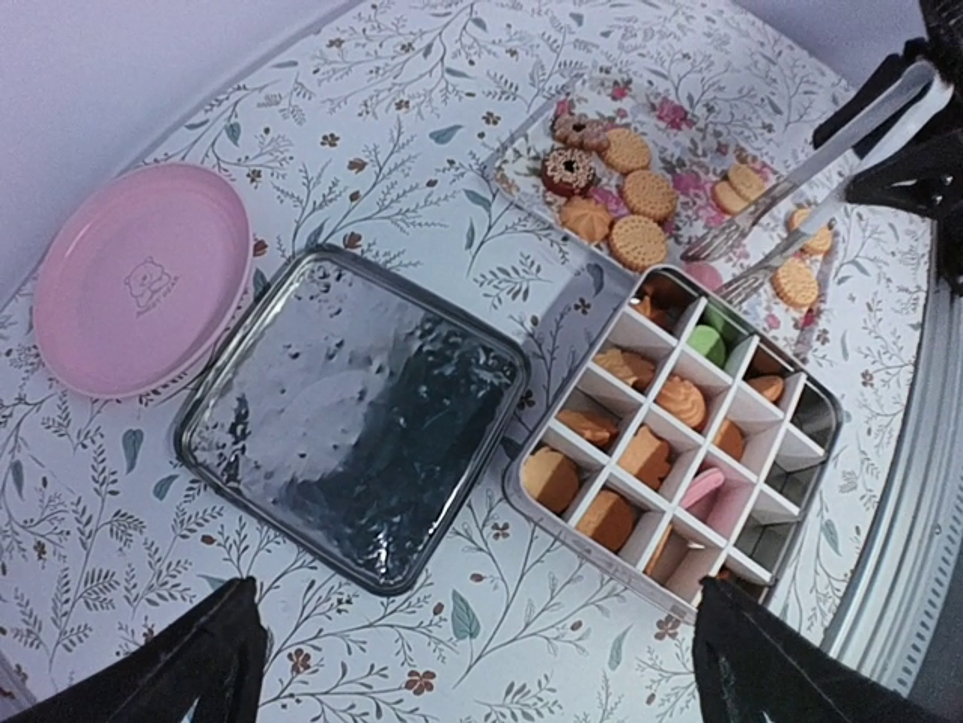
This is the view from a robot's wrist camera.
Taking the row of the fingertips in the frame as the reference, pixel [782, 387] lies above it.
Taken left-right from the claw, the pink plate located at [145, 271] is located 25.9cm left.
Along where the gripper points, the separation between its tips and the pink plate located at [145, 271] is 27.0cm.
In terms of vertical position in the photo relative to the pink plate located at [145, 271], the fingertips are further down.
